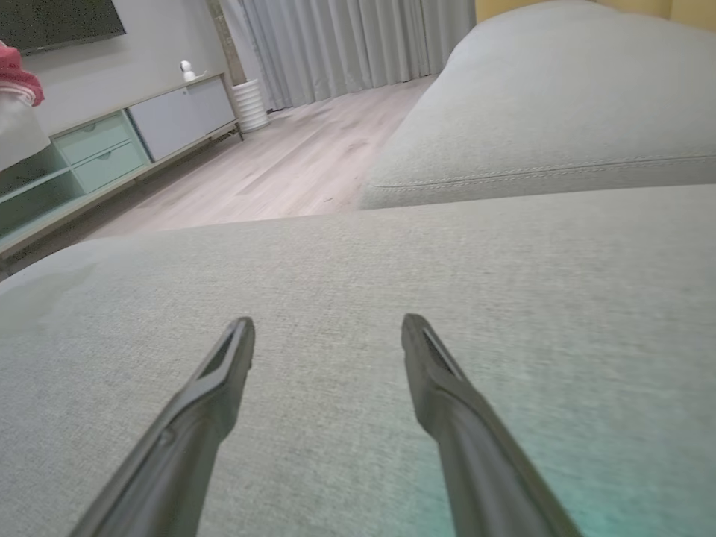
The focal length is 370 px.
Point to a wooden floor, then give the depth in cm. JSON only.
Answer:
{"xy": [294, 171], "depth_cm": 184.0}

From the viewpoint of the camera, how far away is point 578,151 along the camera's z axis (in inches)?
15.67

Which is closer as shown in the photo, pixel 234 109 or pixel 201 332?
pixel 201 332

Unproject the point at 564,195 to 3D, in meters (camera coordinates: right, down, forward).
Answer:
(0.133, -0.047, 0.254)

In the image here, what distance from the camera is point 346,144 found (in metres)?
2.048

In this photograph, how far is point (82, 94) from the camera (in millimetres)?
2090

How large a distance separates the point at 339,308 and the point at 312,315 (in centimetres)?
1.4

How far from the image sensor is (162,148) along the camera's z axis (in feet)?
7.202

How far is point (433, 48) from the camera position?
3191 millimetres

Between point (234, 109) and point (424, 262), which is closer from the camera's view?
point (424, 262)

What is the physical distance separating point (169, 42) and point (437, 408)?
3373 mm

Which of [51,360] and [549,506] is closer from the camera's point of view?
[549,506]

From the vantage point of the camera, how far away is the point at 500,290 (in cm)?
17.1

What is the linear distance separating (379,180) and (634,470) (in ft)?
1.404

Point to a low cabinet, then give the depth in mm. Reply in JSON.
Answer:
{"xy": [92, 157], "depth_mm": 1819}

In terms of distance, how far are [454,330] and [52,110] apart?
104.09 inches

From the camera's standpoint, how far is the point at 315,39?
11.164ft

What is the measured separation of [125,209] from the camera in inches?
81.08

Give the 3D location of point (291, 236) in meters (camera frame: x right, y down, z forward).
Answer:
(-0.054, -0.026, 0.298)
